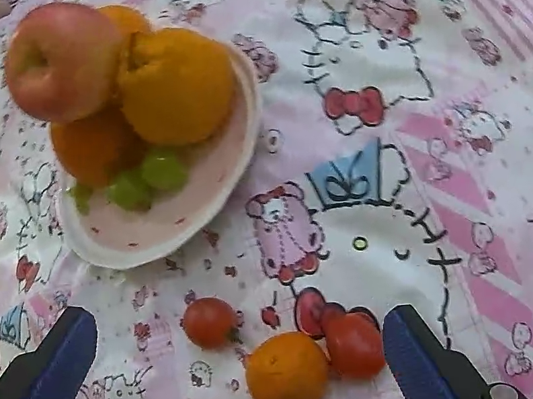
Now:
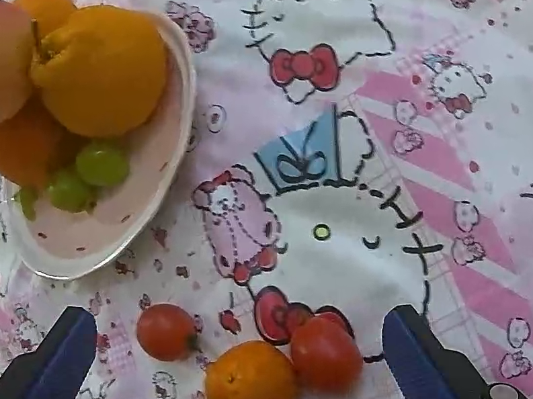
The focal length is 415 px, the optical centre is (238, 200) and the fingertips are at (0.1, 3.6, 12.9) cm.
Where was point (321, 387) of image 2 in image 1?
[349, 377]
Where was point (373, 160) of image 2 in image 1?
[408, 186]
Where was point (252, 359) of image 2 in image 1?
[288, 349]
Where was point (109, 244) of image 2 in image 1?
[162, 242]
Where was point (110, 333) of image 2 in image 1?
[152, 323]
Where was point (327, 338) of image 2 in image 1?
[358, 334]
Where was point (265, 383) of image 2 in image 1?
[299, 371]
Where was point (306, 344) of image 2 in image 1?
[339, 338]
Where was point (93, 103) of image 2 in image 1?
[166, 115]
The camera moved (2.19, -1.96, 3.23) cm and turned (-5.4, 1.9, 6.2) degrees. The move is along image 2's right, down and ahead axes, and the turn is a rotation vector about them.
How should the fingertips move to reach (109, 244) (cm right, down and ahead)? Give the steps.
In image 1: (162, 242)
Lens distortion: too large to triangulate
Depth by eye ≈ 24.4 cm
Right of the camera ≈ -7.9 cm
Down from the camera ≈ 2.7 cm
Offset = (right, down, depth) - fingertips = (-7.9, 2.7, 24.4) - (0.1, 3.6, 12.9) = (-8.0, -0.9, 11.5) cm
Between the fingers? no
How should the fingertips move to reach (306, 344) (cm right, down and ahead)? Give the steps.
In image 1: (339, 338)
Lens distortion: small
Corrected for the turn = (339, 338) rotated by (5.4, -1.9, -6.2) degrees = (334, 284)
Parallax in y = 284 - 344 = -60 px
Pixels from centre = 284 - 200 = 84 px
Depth = (focal length × move down - pixels from centre × move ahead) / parallax = (415 × (-1.96) - 84 × 3.23) / (-60) = (-813.4 - 271.32) / (-60) = -1084.72 / (-60) = 18.1 cm
Right of the camera ≈ 3.1 cm
Down from the camera ≈ 6.6 cm
Offset = (right, down, depth) - fingertips = (3.1, 6.6, 18.1) - (0.1, 3.6, 12.9) = (3.0, 3.0, 5.2) cm
Between the fingers? no
